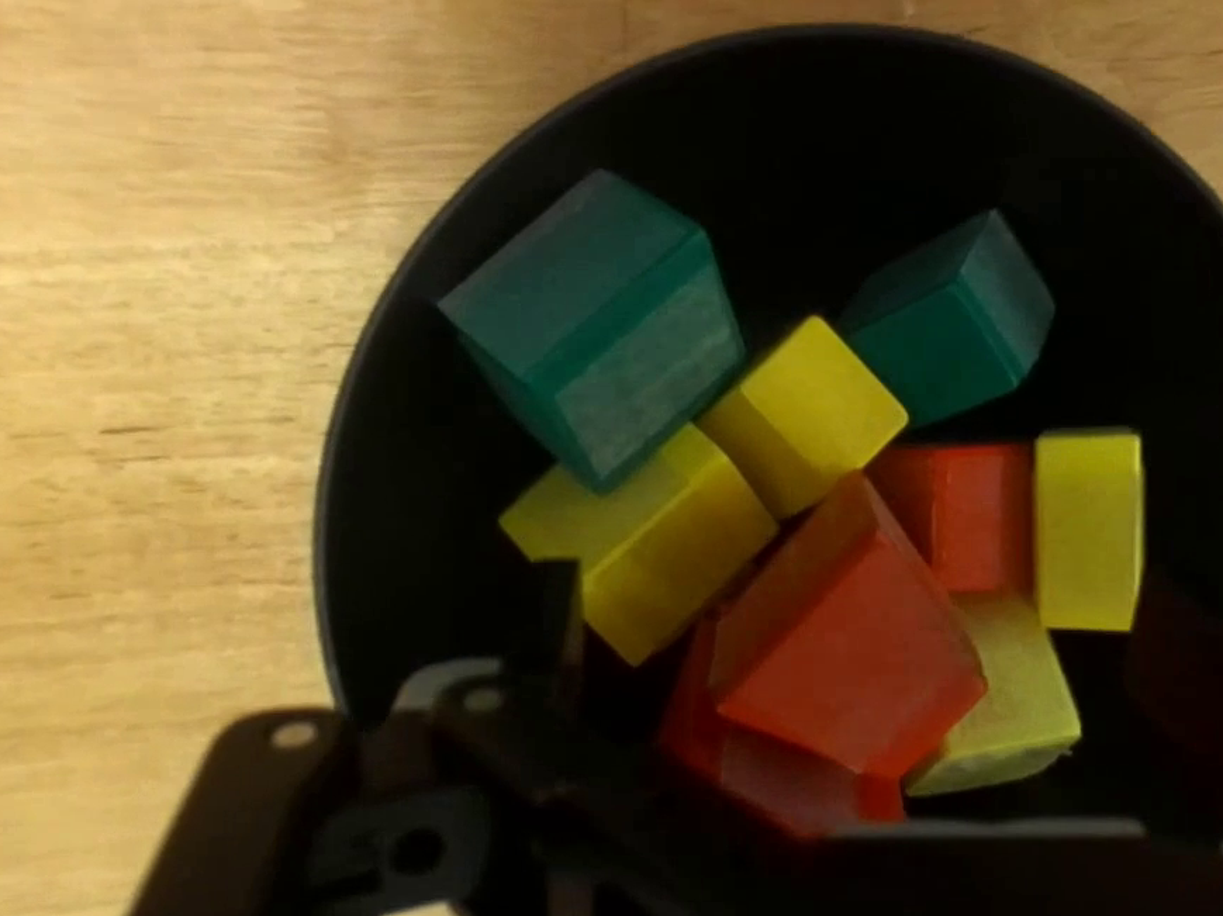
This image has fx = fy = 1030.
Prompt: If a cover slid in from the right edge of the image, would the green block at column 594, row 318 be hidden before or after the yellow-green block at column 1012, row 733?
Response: after

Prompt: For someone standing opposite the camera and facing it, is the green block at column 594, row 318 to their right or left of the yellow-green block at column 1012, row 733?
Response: right

